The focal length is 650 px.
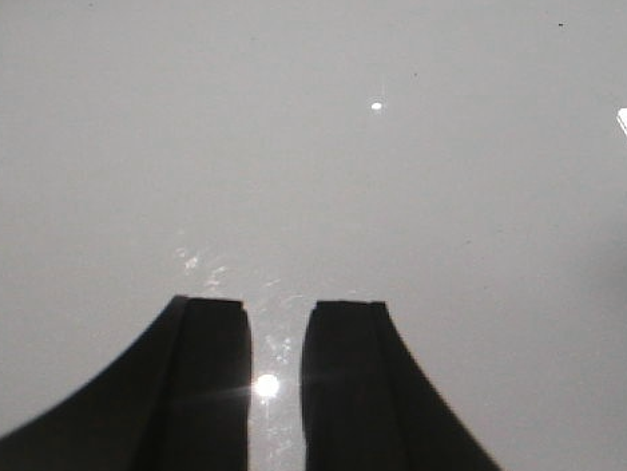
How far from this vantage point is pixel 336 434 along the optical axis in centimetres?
8.0

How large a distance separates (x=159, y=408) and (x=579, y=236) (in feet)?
1.39

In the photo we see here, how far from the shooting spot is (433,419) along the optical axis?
85 mm

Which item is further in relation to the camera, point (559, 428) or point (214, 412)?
point (559, 428)

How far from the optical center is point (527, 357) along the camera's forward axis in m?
0.39

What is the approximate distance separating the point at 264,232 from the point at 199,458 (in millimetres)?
394

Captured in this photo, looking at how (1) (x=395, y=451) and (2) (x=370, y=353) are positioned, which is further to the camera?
(2) (x=370, y=353)

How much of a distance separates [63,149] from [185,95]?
0.12 m

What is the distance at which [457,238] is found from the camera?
457 millimetres

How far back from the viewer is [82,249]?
0.46m

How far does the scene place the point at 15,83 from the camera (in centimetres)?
61.1

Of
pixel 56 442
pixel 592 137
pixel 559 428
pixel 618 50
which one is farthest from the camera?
pixel 618 50

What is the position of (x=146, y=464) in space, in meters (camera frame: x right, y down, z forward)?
(-0.018, 0.025, 0.072)

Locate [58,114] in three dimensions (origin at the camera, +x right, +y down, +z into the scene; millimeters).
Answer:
(-229, -108, 574)

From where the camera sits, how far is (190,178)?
1.673ft

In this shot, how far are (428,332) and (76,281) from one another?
0.772 ft

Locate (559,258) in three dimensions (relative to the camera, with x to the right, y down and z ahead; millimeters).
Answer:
(161, 15, 442)

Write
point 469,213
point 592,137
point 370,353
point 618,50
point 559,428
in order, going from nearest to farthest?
point 370,353 < point 559,428 < point 469,213 < point 592,137 < point 618,50

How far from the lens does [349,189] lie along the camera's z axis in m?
0.49

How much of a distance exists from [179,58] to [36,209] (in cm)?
22.1

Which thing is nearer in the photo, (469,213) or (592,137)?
(469,213)

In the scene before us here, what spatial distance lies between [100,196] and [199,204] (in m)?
0.08

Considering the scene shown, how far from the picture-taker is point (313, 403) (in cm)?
9.3
